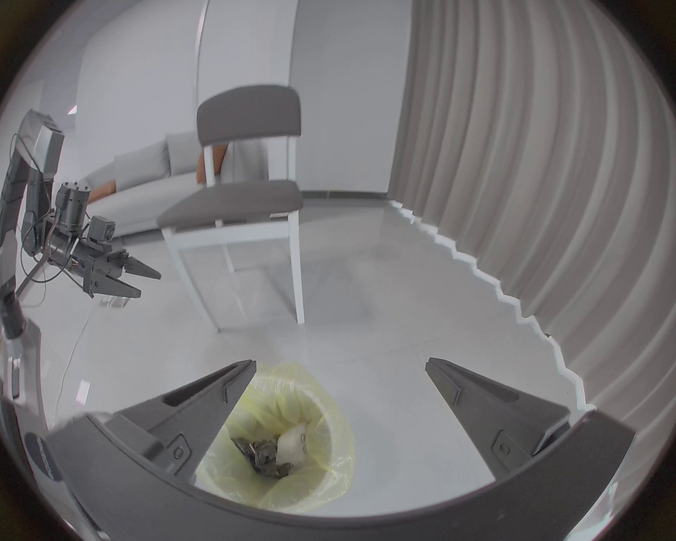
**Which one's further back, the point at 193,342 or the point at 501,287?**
point at 501,287

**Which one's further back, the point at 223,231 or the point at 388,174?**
point at 388,174

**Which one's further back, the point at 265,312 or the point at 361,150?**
point at 361,150

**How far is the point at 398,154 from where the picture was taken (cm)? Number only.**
174.1

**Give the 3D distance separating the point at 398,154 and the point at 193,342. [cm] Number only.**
227.2

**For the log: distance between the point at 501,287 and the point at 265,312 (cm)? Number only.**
125.2

